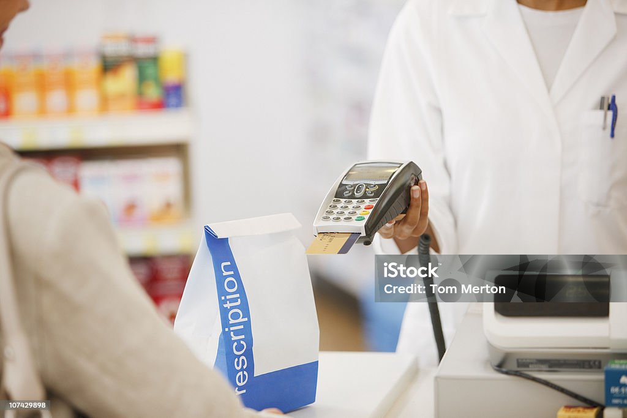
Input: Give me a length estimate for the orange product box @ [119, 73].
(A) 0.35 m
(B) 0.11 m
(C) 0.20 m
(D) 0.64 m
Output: C
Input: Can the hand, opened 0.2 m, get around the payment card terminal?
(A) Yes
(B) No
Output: A
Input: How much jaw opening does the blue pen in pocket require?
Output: 0.01 m
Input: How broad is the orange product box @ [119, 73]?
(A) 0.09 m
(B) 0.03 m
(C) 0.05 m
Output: A
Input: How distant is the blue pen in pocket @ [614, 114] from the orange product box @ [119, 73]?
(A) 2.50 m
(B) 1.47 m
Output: B
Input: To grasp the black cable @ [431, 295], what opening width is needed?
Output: 0.01 m
